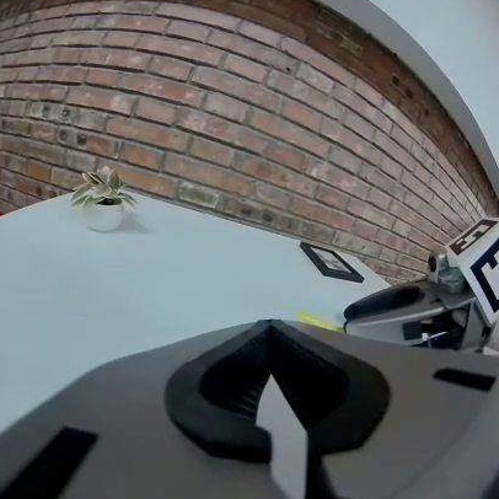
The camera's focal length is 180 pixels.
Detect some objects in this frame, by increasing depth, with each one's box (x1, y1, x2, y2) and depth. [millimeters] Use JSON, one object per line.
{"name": "potted plant", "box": [71, 166, 135, 231], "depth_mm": 188}
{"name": "black picture frame", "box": [300, 242, 364, 283], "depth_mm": 377}

